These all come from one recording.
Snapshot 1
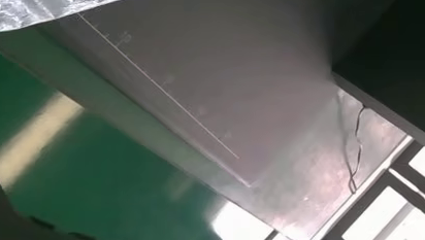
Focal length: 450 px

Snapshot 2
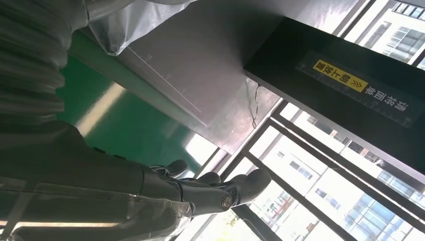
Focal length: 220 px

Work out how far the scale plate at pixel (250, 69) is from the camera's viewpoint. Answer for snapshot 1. 371 millimeters
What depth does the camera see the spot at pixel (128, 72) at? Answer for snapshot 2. 291 millimeters
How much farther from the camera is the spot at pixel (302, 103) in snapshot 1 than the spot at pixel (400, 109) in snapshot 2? 106 millimeters
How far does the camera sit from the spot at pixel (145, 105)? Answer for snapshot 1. 330 millimeters
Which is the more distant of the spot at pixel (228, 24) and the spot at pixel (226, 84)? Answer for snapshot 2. the spot at pixel (226, 84)
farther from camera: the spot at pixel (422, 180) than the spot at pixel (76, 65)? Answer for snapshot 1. yes
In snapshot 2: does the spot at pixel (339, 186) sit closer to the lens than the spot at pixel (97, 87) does no
